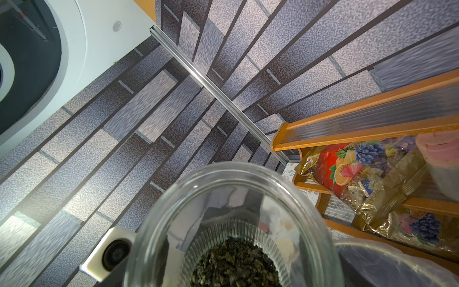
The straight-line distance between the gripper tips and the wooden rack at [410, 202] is 379 mm.
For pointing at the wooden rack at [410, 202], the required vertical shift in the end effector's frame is down.
